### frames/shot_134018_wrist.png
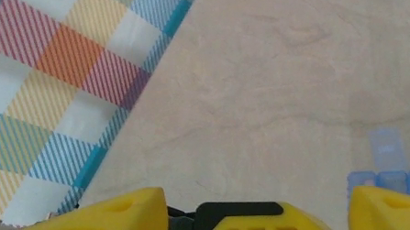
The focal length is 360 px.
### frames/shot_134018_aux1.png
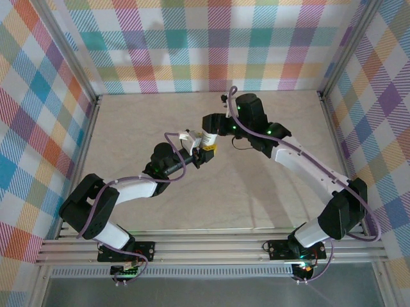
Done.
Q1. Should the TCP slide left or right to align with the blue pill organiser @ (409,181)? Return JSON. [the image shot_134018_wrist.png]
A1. {"result": "right"}

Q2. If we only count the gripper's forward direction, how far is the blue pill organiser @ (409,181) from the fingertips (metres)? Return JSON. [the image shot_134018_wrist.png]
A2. {"result_m": 0.176}

